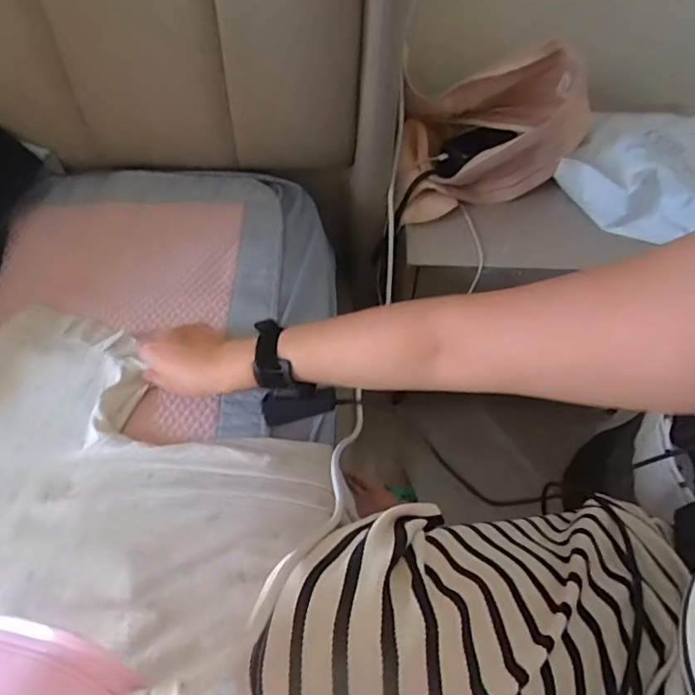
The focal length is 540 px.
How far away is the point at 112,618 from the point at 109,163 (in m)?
0.55

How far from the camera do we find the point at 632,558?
409 millimetres

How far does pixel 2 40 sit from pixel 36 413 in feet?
1.32

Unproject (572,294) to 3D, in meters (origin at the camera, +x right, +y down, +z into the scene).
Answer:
(0.130, -0.031, 0.319)

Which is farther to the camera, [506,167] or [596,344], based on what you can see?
[506,167]

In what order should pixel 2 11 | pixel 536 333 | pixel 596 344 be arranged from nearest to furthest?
1. pixel 596 344
2. pixel 536 333
3. pixel 2 11

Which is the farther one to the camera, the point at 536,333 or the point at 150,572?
the point at 150,572

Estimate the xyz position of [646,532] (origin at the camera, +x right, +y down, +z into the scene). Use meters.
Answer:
(0.231, 0.143, 0.428)

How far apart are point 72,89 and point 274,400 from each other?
1.470ft

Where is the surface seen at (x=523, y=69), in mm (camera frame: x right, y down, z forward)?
(218, -345, 678)

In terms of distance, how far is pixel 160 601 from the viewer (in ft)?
1.42

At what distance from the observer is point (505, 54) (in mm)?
680

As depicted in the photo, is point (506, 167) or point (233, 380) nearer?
point (233, 380)

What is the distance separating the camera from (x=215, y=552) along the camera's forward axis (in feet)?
1.51

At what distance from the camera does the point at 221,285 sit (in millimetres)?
613

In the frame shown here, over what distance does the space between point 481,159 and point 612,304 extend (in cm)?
48.0

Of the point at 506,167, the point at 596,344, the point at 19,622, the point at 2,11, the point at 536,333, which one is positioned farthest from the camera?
the point at 506,167

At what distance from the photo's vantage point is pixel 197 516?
47.5 cm

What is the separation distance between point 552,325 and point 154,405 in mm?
391

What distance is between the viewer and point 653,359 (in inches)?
10.63

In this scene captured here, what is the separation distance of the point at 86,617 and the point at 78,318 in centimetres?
30.8

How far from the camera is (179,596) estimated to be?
437mm

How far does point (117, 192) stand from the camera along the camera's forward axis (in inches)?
25.48
